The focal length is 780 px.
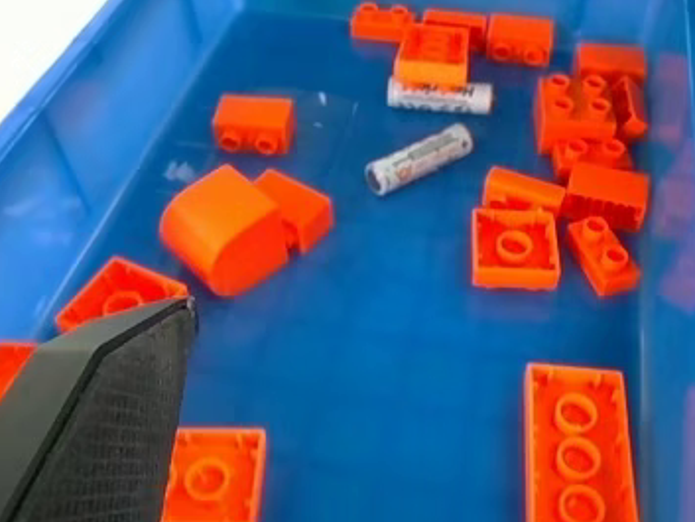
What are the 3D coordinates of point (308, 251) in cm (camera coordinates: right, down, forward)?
(-1.4, -0.3, 28.1)

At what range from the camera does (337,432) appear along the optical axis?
0.767 ft

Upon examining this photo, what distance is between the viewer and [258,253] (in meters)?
0.264

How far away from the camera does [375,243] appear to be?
28.4 centimetres

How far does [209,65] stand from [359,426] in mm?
195

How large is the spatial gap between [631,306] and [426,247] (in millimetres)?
74

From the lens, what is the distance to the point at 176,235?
262mm

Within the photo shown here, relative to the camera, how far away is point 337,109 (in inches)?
13.15

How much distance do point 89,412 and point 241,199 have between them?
19.3cm

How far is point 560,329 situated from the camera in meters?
0.255

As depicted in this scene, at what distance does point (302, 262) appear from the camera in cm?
27.8

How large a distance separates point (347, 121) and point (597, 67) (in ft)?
0.365

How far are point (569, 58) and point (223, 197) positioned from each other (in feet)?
0.612

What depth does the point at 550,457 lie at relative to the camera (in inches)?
8.48

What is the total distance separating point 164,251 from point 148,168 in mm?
46

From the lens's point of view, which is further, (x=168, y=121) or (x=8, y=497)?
(x=168, y=121)

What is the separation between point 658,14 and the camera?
0.335m

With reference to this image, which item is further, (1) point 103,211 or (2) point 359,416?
(1) point 103,211

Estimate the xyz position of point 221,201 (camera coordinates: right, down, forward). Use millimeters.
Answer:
(-42, -19, 261)

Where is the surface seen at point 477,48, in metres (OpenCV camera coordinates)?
(0.060, -0.099, 0.359)

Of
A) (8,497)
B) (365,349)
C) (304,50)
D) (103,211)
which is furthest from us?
(304,50)

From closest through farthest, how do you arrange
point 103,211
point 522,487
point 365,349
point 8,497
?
point 8,497
point 522,487
point 365,349
point 103,211

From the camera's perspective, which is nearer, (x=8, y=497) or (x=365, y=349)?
(x=8, y=497)
